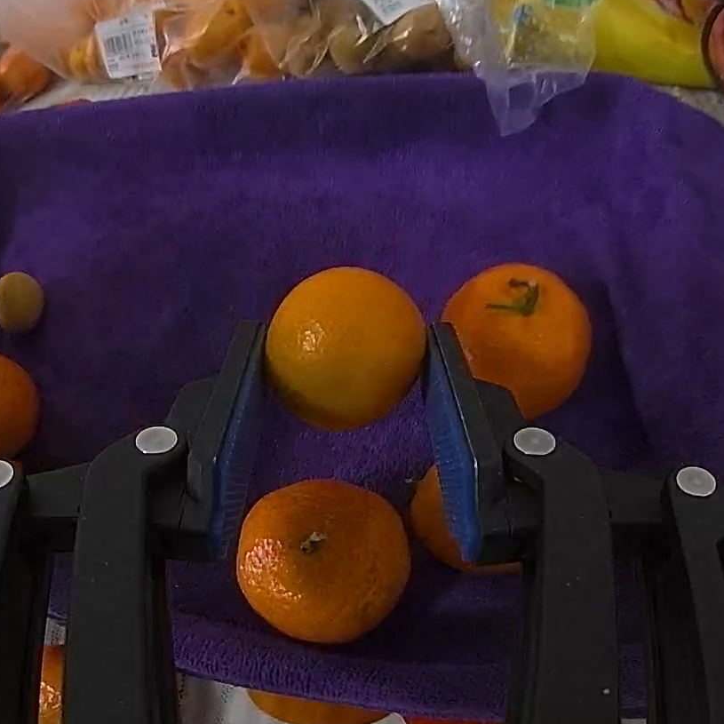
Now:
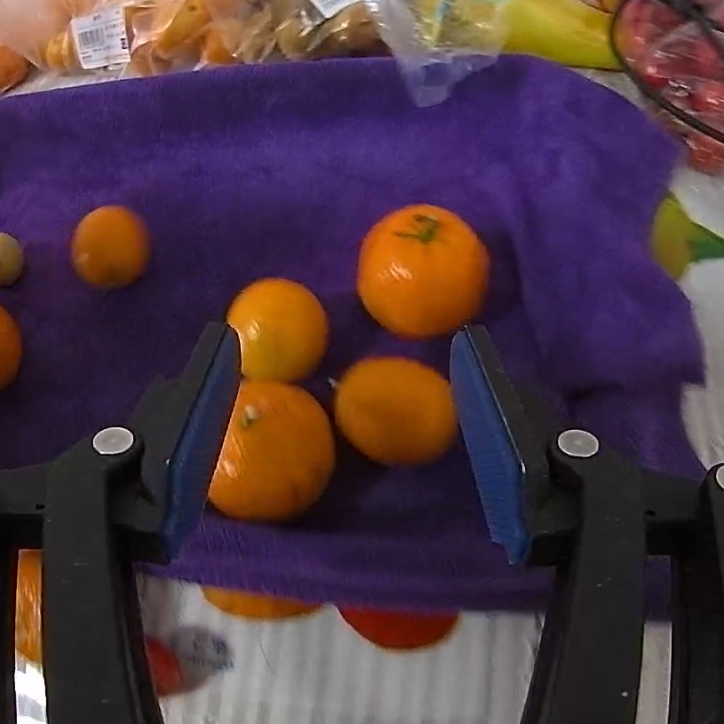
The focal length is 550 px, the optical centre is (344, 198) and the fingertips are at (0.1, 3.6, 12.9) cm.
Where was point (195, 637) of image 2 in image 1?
out of view
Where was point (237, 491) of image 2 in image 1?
[298, 617]
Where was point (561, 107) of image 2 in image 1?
[660, 136]
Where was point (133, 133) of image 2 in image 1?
[164, 155]
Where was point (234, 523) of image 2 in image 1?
[290, 643]
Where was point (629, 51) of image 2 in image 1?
[723, 69]
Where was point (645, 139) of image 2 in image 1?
out of view
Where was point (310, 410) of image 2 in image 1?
[384, 521]
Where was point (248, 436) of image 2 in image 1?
[312, 562]
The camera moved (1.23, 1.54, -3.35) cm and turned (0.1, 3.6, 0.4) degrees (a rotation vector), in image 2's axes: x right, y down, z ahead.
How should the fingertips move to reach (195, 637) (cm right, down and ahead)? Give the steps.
Match in image 1: out of view, so can't triangulate
Depth ≈ 12.4 cm
Right of the camera ≈ -4.6 cm
Down from the camera ≈ 13.5 cm
From the fingertips = (right, down, depth) - fingertips = (-4.6, 13.5, 12.4) - (0.1, 3.6, 12.9) = (-4.7, 9.9, -0.5) cm
Between the fingers? no
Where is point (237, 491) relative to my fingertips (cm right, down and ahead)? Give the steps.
Match in image 1: (298, 617)
Lens distortion: too large to triangulate
Depth ≈ 12.7 cm
Right of the camera ≈ -2.8 cm
Down from the camera ≈ 7.7 cm
From the fingertips = (right, down, depth) - fingertips = (-2.8, 7.7, 12.7) - (0.1, 3.6, 12.9) = (-2.9, 4.1, -0.2) cm
Between the fingers? no
